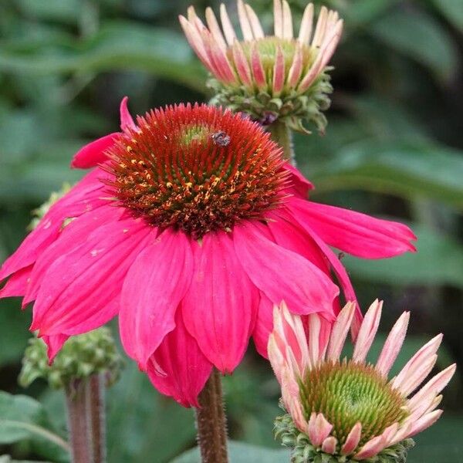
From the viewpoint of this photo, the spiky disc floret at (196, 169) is 0.311 m away.
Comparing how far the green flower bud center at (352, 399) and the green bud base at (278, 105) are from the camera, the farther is the green bud base.
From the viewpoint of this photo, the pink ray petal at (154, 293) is 0.285 m away.
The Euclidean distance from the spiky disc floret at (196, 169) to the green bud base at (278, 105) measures 0.037 m.
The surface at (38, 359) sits 0.366 m from the camera.
